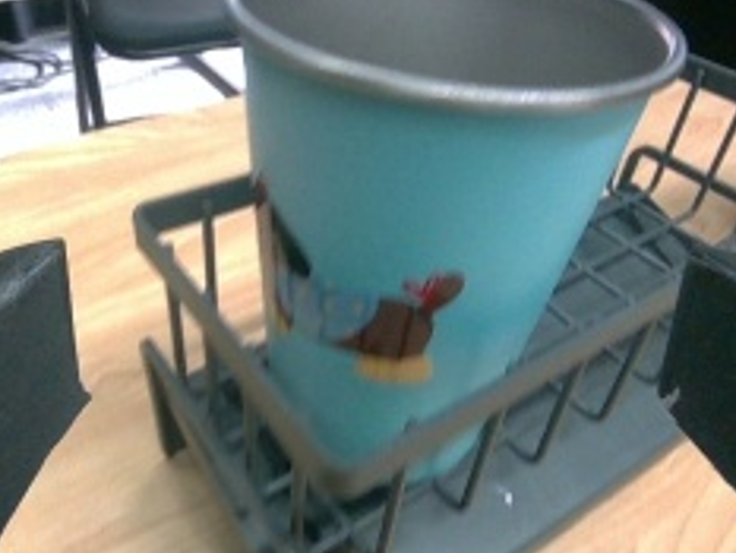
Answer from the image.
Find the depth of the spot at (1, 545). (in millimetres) The spot at (1, 545) sits about 202 millimetres away.
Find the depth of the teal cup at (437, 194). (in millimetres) The teal cup at (437, 194) sits about 114 millimetres away.
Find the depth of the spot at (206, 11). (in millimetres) The spot at (206, 11) sits about 1029 millimetres away.
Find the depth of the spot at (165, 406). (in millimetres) The spot at (165, 406) sits about 217 millimetres away.
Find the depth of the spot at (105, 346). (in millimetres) The spot at (105, 346) sits about 268 millimetres away.
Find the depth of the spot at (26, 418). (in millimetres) The spot at (26, 418) sits about 78 millimetres away.
